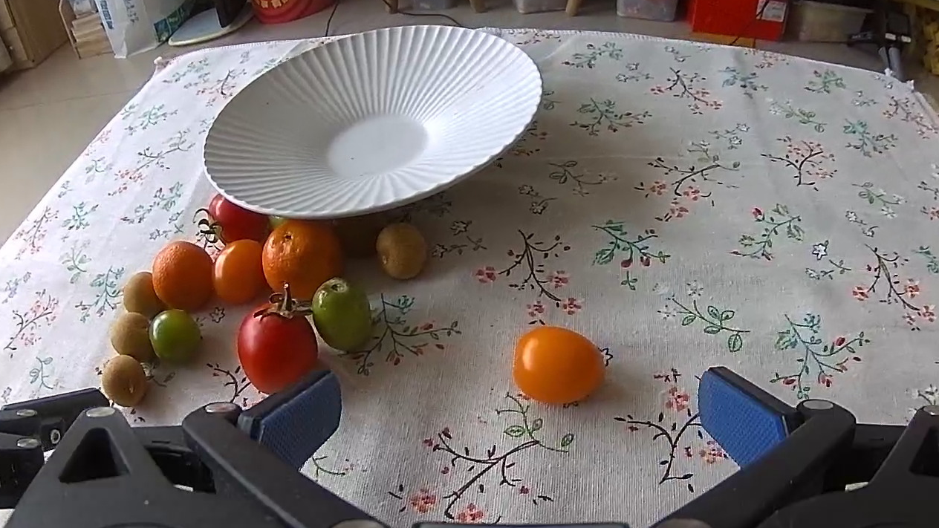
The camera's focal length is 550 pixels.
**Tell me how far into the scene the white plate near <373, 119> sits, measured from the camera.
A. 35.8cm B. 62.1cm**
A. 35.8cm

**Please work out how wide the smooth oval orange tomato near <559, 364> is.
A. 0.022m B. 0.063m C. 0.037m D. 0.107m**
C. 0.037m

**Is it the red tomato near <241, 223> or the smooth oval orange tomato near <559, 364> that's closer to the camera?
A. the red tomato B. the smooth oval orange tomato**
B. the smooth oval orange tomato

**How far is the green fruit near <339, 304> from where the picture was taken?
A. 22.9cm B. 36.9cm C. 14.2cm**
A. 22.9cm

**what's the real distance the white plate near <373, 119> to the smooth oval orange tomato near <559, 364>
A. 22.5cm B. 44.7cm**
A. 22.5cm

